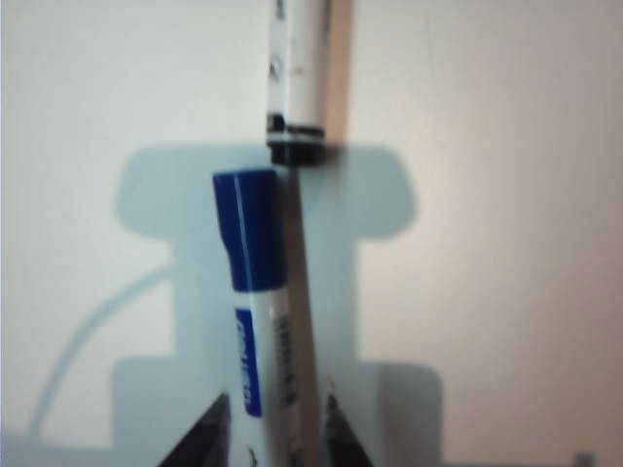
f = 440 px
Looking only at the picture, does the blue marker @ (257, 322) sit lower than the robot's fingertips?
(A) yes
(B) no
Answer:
B
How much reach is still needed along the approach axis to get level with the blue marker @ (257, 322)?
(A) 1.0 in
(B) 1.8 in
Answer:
A
